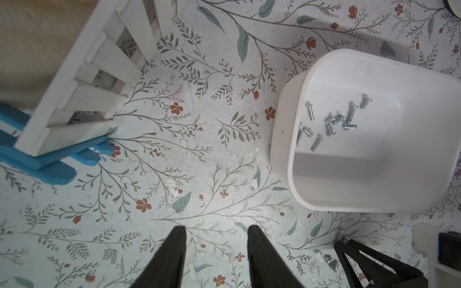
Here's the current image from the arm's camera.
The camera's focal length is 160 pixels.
With respect to the fingers, the screw located at (319, 139) is located on the right.
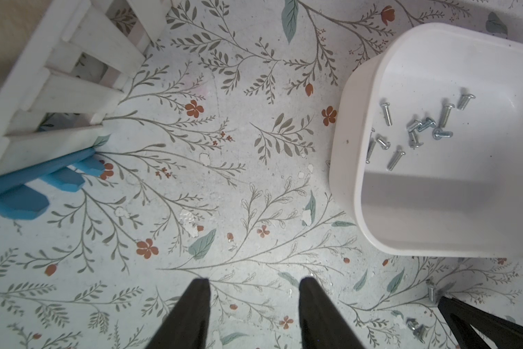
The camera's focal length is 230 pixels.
With respect to the fingers, the screw located at (447, 106) is located on the right.
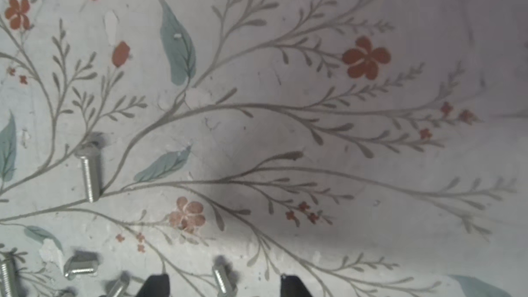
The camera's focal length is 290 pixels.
With respect to the fingers, the long screw located at (11, 294) is located on the left.
